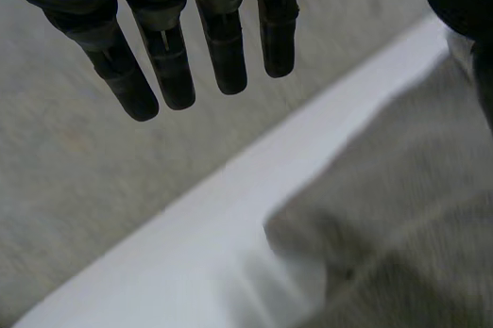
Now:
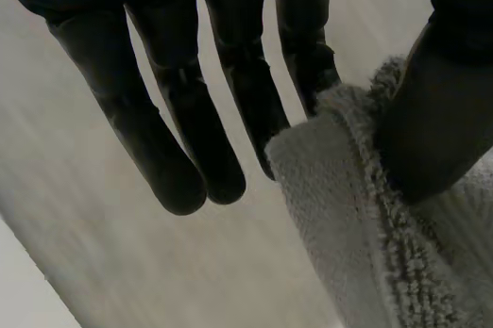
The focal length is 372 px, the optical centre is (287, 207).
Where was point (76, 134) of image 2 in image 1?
out of view
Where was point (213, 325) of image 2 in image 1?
[27, 195]
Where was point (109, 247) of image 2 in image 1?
out of view
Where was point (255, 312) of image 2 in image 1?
[78, 178]
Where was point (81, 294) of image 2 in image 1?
out of view
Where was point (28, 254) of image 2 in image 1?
out of view
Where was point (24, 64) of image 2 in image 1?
out of view
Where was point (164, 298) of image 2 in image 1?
out of view
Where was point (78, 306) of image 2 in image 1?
out of view
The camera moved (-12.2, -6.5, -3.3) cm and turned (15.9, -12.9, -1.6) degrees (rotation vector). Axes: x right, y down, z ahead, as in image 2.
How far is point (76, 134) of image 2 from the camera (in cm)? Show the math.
Same point in image 1: out of view, so can't triangulate
Depth ~ 56.3 cm
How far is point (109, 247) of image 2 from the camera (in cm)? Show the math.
Same point in image 1: out of view, so can't triangulate
Depth ~ 57.3 cm
